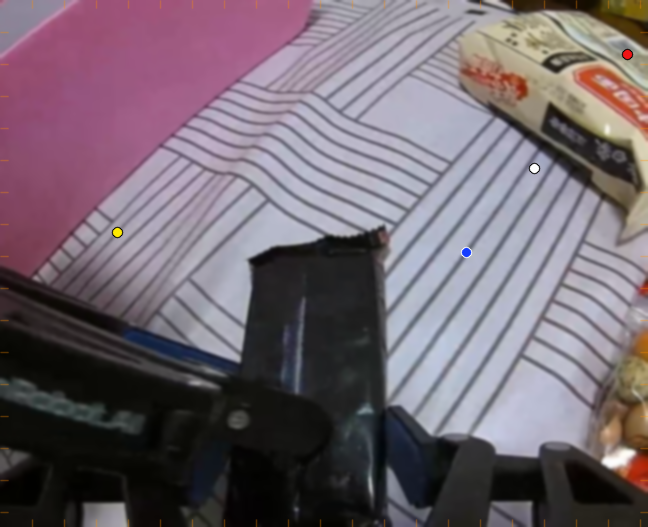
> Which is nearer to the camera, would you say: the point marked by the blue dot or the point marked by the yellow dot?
the point marked by the blue dot
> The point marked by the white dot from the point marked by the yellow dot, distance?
20.9 centimetres
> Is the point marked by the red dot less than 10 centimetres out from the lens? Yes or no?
no
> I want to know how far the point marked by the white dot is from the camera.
21.1 centimetres
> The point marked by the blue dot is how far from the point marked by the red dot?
17.3 centimetres
